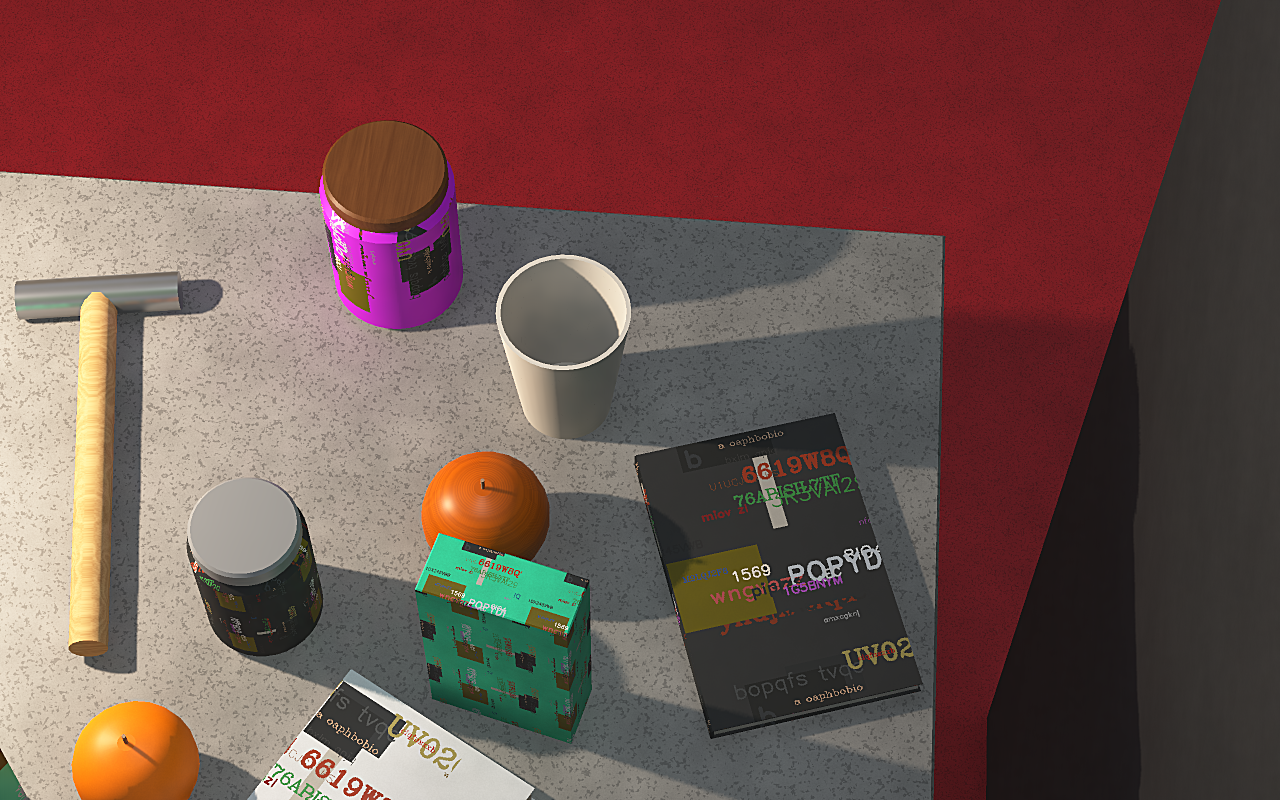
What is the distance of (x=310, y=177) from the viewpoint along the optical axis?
2877 millimetres

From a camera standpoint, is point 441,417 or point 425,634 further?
point 441,417

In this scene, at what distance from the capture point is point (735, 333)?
5.765 ft

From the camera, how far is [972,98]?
2939 millimetres

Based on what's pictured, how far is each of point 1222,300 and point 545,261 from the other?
431 millimetres

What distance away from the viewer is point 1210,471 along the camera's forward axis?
1499mm

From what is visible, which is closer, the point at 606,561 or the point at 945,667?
the point at 606,561

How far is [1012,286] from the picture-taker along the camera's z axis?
2.813 metres

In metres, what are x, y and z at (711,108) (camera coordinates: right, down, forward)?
(0.082, -0.334, 2.929)

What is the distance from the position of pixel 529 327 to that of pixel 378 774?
1.033ft

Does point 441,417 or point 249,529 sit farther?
point 441,417

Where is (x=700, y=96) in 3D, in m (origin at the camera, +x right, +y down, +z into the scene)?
(0.069, -0.348, 2.937)

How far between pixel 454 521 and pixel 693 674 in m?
0.181

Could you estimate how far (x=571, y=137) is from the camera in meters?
2.907

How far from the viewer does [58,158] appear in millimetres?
2887

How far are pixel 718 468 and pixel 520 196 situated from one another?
1.221 metres

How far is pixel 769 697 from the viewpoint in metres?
1.611
